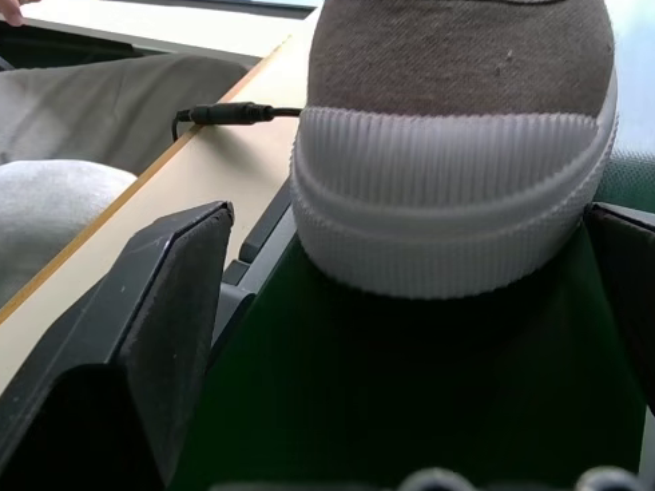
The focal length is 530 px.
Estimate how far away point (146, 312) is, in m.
0.064
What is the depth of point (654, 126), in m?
0.137
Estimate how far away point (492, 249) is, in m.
0.093
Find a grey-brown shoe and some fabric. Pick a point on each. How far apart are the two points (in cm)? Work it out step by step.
Grey-brown shoe: at (457, 123), depth ≈ 8.4 cm
Fabric: at (42, 146), depth ≈ 52.1 cm
Gap in the image plane ≈ 34.1 cm
Depth gap = 52.1 - 8.4 = 43.7 cm
Distance = √(gap in the image plane² + depth gap²) = √(34.1² + 43.7²) = 55.4 cm
